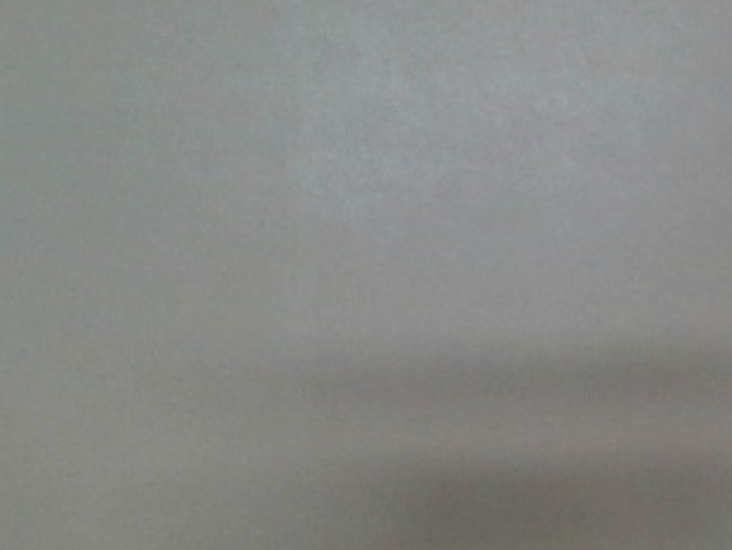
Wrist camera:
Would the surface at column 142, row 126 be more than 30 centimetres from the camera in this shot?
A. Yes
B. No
A.
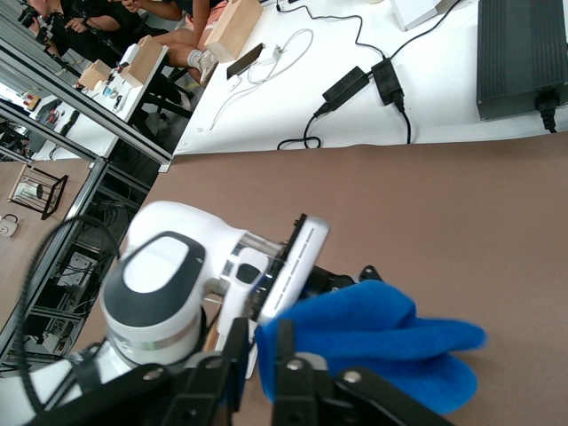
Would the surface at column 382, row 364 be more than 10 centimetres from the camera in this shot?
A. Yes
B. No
A.
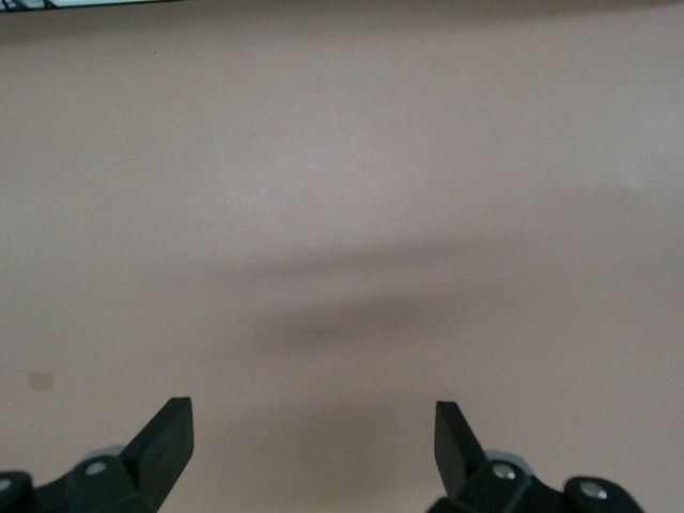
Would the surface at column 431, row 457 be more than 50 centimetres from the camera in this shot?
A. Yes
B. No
A.
